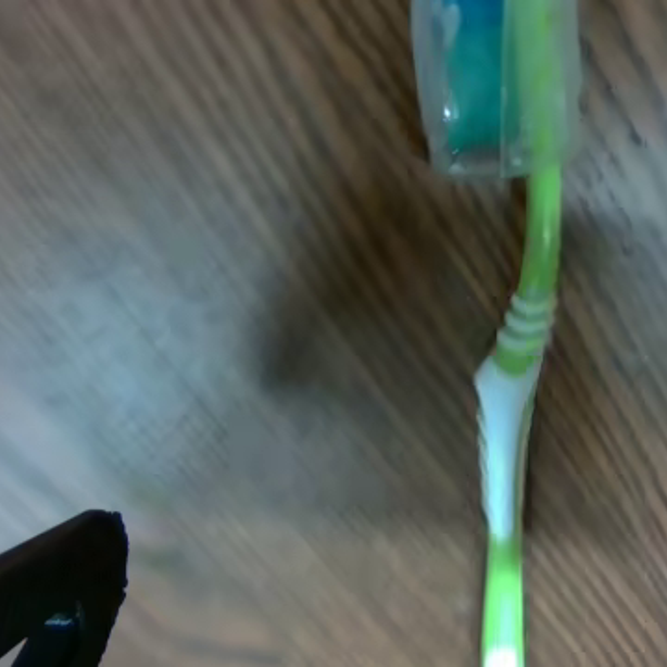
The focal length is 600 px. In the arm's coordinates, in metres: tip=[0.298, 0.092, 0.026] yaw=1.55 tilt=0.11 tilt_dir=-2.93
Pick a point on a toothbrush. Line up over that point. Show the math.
Toothbrush: at (508, 371)
Going straight down, the gripper lands at: (409, 444)
Error right in the image ≈ 0.018 m
Error up in the image ≈ 0.021 m
Image right, in the arm's axes = (cos(yaw), sin(yaw)) = (cos(1.55), sin(1.55)) = (0.021, 1.000)
Image up, in the arm's axes = (-sin(yaw), cos(yaw)) = (-1.000, 0.021)
Move = error right * image right + error up * image up = 0.018 * (0.021, 1.000) + 0.021 * (-1.000, 0.021) = (-0.021, 0.018) m
Target = tip + move = (0.298, 0.092) + (-0.021, 0.018) = (0.277, 0.110) m
Length of the move = sqrt((-0.021)^2 + 0.018^2) = 0.028 m
Lined up already (within 0.02 m)? 0.028 >= 0.02, so no
